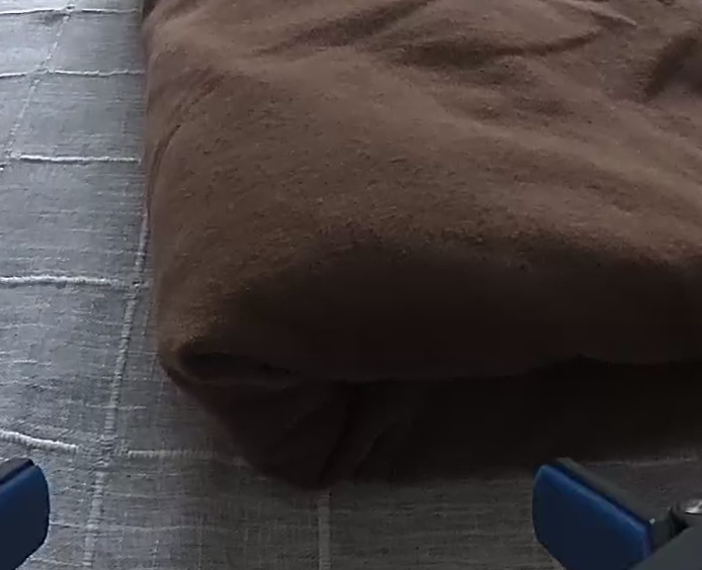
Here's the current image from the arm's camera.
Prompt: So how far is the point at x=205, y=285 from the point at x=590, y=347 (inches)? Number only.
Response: 3.9

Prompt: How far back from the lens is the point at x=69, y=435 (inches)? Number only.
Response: 8.8

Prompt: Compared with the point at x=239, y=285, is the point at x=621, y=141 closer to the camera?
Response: No

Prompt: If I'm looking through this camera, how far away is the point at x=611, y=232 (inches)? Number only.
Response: 7.4

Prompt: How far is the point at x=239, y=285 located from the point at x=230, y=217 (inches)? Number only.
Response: 0.8

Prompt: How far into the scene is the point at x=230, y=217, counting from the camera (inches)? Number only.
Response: 7.4

